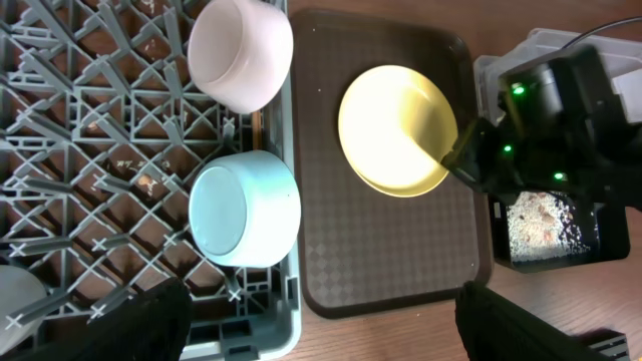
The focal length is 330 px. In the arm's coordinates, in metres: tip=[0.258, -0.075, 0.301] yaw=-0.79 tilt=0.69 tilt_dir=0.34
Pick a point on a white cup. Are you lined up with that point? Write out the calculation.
White cup: pixel (242, 43)
Where the gripper would land if lowered straight down: (245, 252)
Gap right in the image ~ -0.014 m
Gap up in the image ~ 0.184 m
Image right, in the arm's axes = (cos(yaw), sin(yaw)) = (cos(-0.79), sin(-0.79)) = (0.704, -0.710)
Image up, in the arm's axes = (-sin(yaw), cos(yaw)) = (0.710, 0.704)
Move = gap right * image right + gap up * image up = -0.014 * (0.704, -0.710) + 0.184 * (0.710, 0.704) = (0.121, 0.139) m
Goal = tip + move = (0.258, -0.075) + (0.121, 0.139) = (0.379, 0.064) m
Distance to move = sqrt(0.121**2 + 0.139**2) = 0.184 m
Lined up (within 0.02 m)? 0.184 >= 0.02, so no
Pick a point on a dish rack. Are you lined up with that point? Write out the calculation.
Dish rack: pixel (114, 130)
Where the gripper would land if lowered straight down: (245, 252)
Gap right in the image ~ -0.121 m
Gap up in the image ~ 0.110 m
Image right, in the arm's axes = (cos(yaw), sin(yaw)) = (cos(-0.79), sin(-0.79)) = (0.704, -0.710)
Image up, in the arm's axes = (-sin(yaw), cos(yaw)) = (0.710, 0.704)
Move = gap right * image right + gap up * image up = -0.121 * (0.704, -0.710) + 0.110 * (0.710, 0.704) = (-0.007, 0.163) m
Goal = tip + move = (0.258, -0.075) + (-0.007, 0.163) = (0.251, 0.088) m
Distance to move = sqrt((-0.007)**2 + 0.163**2) = 0.163 m
Lined up (within 0.02 m)? 0.163 >= 0.02, so no
